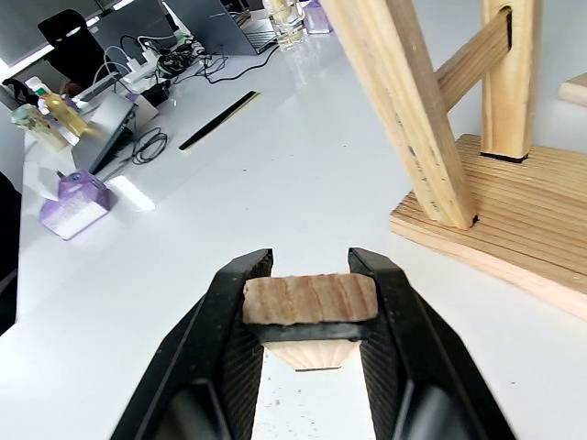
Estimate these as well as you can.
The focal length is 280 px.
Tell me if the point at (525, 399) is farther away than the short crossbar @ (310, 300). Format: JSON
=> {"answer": true}
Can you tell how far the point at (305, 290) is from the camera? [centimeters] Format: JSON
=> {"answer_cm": 7.0}
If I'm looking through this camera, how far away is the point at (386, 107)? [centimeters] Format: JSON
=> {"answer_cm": 16.8}
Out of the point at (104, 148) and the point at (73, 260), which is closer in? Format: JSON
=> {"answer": "point at (73, 260)"}
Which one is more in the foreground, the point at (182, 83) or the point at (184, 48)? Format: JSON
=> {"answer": "point at (182, 83)"}
